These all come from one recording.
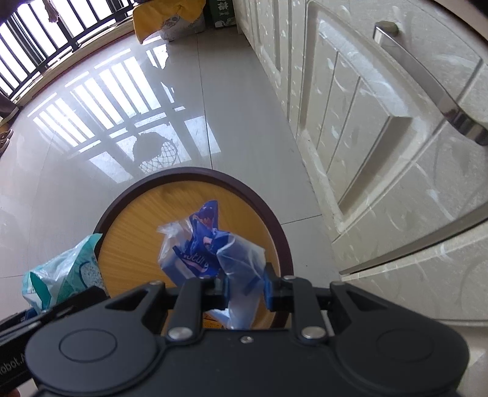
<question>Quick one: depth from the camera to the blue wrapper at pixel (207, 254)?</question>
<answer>14.1cm</answer>
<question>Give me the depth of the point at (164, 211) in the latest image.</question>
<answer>30.5cm</answer>
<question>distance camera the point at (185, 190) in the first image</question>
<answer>27.8cm</answer>
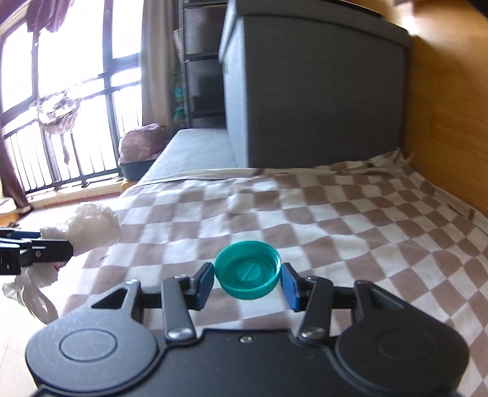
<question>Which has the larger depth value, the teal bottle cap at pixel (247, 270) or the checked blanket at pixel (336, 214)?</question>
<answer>the checked blanket</answer>
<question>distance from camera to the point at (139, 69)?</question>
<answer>136.9cm</answer>
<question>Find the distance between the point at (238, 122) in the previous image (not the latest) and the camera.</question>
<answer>60.5cm</answer>
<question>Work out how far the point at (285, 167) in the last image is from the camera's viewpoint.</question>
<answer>40.2cm</answer>
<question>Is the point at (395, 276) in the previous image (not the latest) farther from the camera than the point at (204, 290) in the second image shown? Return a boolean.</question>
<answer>true</answer>
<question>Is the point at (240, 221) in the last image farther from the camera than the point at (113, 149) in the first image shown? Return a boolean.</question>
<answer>false</answer>
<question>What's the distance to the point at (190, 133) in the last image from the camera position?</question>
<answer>92.4cm</answer>
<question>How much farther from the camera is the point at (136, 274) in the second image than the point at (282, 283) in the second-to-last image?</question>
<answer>11.1cm</answer>
